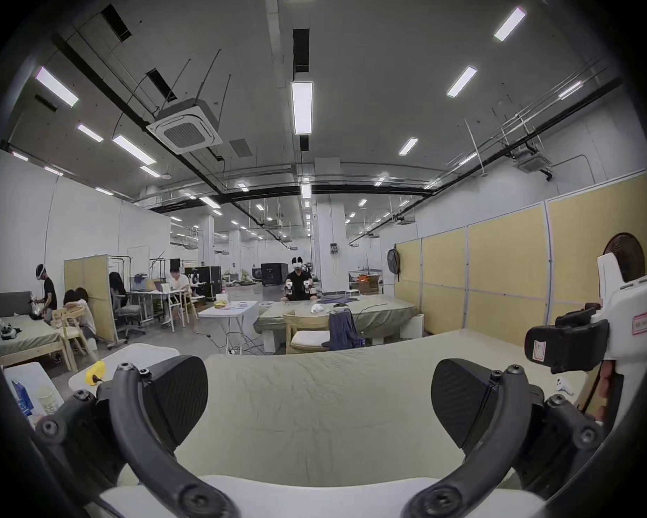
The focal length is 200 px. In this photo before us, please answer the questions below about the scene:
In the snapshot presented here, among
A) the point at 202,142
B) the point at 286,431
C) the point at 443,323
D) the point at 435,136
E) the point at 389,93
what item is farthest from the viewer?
the point at 435,136

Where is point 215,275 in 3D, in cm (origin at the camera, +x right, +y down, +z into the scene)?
(-391.1, 59.2, 652.0)

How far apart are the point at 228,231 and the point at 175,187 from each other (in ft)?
10.617

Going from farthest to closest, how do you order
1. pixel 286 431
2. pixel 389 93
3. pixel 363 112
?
1. pixel 363 112
2. pixel 389 93
3. pixel 286 431

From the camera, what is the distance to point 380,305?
2.529 m

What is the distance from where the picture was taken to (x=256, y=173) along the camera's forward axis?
22.094 feet

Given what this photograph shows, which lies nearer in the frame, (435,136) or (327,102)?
(327,102)

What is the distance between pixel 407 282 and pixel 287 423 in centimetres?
301.3

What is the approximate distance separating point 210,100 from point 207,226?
219.76 inches

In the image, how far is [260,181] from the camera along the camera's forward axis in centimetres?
710.2

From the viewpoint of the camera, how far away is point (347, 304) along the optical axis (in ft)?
8.438

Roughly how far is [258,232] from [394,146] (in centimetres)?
682.9

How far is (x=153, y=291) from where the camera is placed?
280.9 centimetres

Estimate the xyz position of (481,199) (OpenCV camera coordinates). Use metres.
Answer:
(6.345, -2.413, 6.149)

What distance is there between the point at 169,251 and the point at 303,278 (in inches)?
211.17

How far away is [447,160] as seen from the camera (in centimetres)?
690.5

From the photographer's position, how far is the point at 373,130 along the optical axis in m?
5.464

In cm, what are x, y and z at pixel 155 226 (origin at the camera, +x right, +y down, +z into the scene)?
(-535.6, -104.5, 484.6)

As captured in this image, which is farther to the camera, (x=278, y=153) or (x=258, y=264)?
(x=258, y=264)

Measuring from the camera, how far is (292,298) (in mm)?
3429

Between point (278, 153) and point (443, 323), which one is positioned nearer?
point (443, 323)

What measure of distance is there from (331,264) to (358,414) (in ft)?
21.370

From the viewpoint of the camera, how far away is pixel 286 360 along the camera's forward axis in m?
1.133
